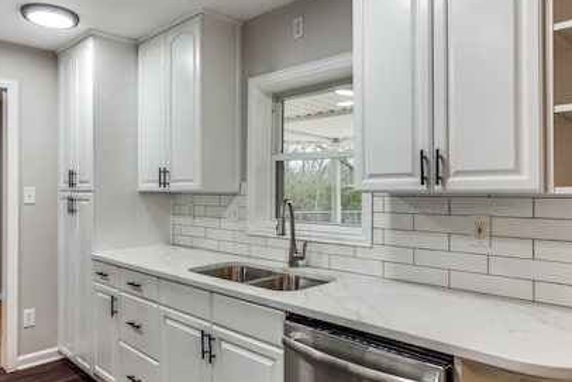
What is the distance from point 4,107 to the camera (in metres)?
3.17

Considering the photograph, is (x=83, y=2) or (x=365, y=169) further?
(x=83, y=2)

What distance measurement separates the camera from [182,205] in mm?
3340

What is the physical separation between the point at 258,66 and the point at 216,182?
763 mm

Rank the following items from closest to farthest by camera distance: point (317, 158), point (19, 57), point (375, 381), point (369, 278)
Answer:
point (375, 381), point (369, 278), point (317, 158), point (19, 57)

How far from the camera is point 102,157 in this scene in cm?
304

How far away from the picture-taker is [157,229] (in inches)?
132

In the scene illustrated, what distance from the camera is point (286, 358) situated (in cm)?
174

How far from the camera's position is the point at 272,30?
2.72m

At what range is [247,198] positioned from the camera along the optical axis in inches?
112

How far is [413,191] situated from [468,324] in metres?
0.51

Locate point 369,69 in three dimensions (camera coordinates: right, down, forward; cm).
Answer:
(33, -49, 185)

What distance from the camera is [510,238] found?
1788 millimetres

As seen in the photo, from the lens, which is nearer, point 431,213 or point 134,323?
point 431,213

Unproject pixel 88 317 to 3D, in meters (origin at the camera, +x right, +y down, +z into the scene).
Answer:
(-1.35, 0.86, 3.05)

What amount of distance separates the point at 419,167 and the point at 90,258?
7.48 feet

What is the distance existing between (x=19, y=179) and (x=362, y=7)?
2.68 metres

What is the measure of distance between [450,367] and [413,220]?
836 mm

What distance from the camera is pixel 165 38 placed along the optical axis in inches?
116

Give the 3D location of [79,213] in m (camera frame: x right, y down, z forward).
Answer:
(-1.46, 0.16, 3.15)

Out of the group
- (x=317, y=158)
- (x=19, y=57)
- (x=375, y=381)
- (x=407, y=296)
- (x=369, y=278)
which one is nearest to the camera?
(x=375, y=381)

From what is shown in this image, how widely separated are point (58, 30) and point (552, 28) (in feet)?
9.31
